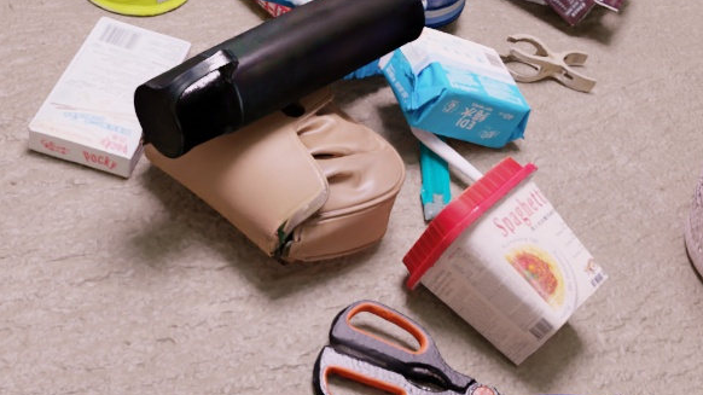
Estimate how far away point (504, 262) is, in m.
0.82
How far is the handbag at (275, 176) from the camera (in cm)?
89.6
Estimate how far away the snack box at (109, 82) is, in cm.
94.5
